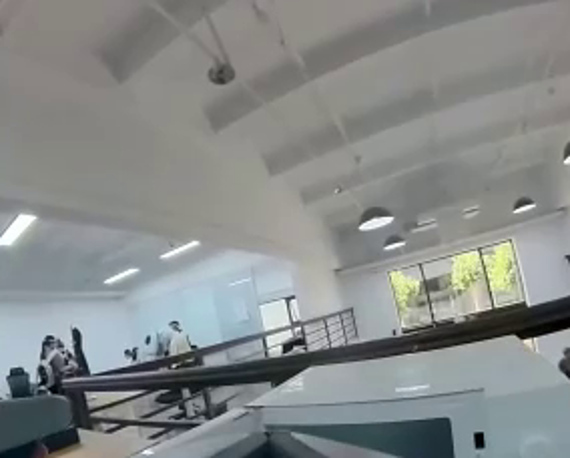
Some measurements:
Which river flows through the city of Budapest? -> The Danube flows through Budapest.
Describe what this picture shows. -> A tilted view of a bright white indoor space with a beamed ceiling, hanging dome lamps, dark railings, a window with greenery outside, and a few people in the background.
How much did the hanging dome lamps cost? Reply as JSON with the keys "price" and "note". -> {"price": null, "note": "The price of the lamps can't be told from the photo."}
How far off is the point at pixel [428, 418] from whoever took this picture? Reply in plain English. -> The camera is separated from the point at pixel [428, 418] by 1.0 ft.
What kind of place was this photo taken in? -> A large, bright indoor workspace
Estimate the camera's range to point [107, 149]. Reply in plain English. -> The camera is separated from point [107, 149] by 8.0 ft.
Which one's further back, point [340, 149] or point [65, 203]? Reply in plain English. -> Seen from the camera, of point [340, 149] and point [65, 203] the further one is point [340, 149].
